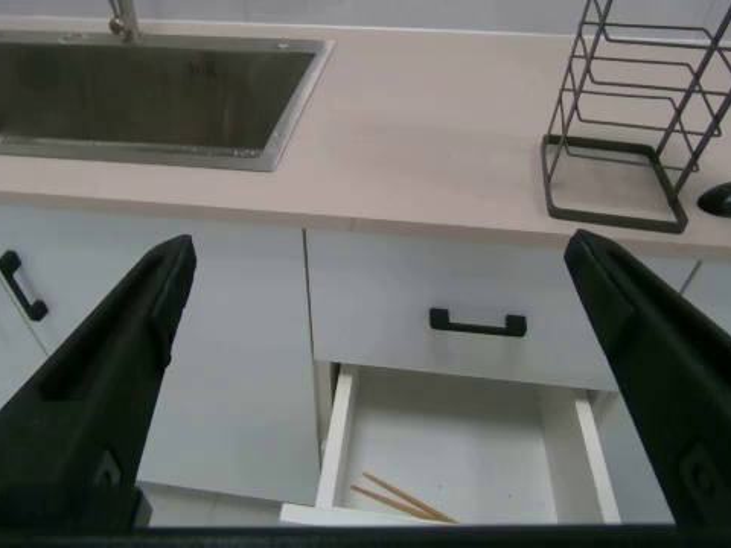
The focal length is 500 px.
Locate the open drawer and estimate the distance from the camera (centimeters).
<472, 442>, 72cm
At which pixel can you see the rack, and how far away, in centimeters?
<655, 107>, 66cm
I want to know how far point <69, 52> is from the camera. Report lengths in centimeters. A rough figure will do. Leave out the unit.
81
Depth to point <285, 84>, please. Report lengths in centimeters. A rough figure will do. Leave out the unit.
80
